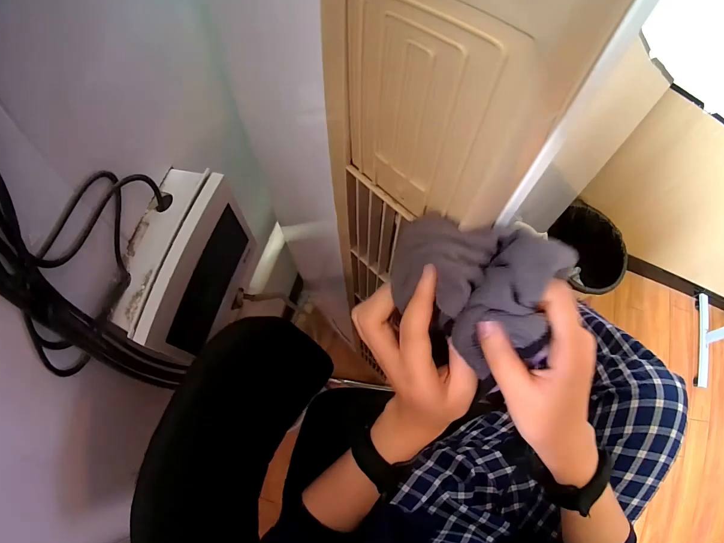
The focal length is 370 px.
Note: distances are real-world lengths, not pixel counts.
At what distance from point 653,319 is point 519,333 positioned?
53.12 inches

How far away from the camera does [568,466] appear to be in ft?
0.644

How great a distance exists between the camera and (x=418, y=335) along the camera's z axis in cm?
19.8

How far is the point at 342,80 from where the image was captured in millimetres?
172

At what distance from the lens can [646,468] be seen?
0.257 m

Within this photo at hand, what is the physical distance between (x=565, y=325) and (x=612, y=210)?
3.149 feet

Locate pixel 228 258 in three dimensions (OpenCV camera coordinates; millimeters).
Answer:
(-177, -19, 468)

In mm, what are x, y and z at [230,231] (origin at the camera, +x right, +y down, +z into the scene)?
(-167, -52, 446)

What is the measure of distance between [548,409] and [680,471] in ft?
4.477

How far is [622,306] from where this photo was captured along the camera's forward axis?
111.2cm

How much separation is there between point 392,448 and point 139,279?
0.298 metres

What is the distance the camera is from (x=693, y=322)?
108.7 centimetres

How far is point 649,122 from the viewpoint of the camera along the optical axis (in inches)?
23.63

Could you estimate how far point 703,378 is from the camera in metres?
0.932

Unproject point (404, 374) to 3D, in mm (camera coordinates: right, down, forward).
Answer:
(24, 60, 209)

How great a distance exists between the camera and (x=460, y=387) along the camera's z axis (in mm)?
226
